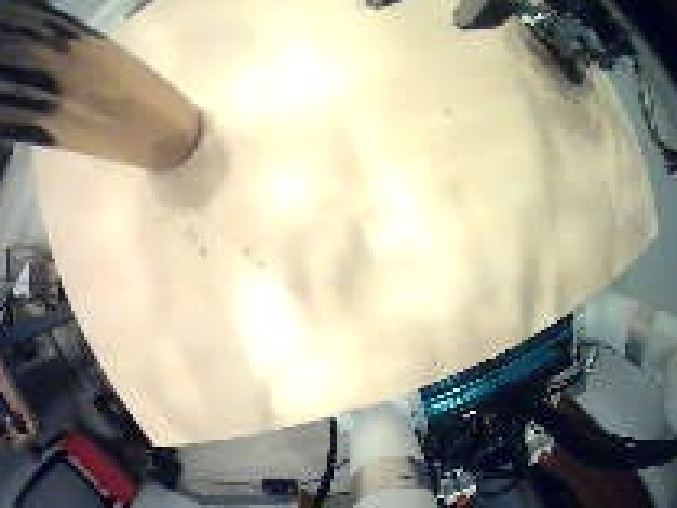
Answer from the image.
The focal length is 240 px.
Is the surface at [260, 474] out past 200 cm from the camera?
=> no
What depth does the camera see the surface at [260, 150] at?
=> From the viewpoint of this photo, the surface at [260, 150] is 26.2 cm away.
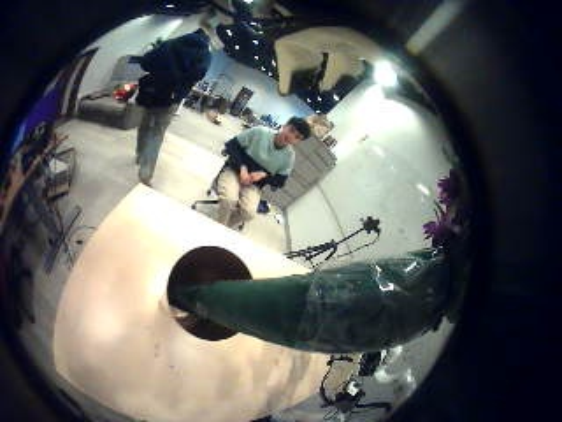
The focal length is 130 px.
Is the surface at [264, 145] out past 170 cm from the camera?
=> no
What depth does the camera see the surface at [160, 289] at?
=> From the viewpoint of this photo, the surface at [160, 289] is 31.9 cm away.
